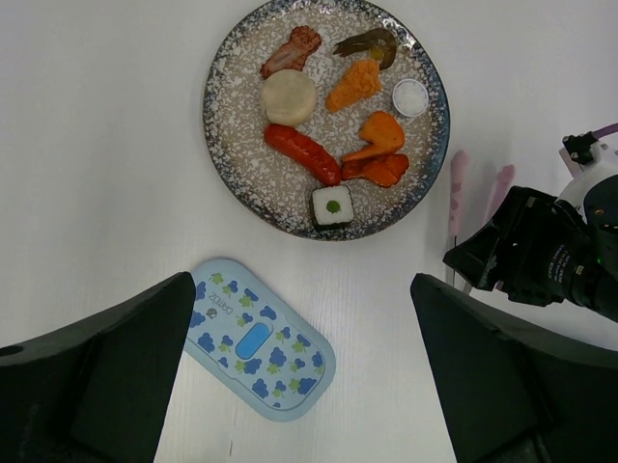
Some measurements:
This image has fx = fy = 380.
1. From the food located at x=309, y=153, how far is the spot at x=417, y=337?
About 0.237 m
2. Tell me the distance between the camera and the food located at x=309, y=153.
About 0.384 m
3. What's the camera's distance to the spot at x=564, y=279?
About 0.293 m
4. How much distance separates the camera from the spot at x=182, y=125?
About 0.396 m
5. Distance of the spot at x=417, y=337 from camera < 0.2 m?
No
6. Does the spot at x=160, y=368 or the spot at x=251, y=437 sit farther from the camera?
The spot at x=251, y=437
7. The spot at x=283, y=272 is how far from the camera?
About 0.405 m
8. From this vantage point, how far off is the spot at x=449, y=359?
About 0.114 m
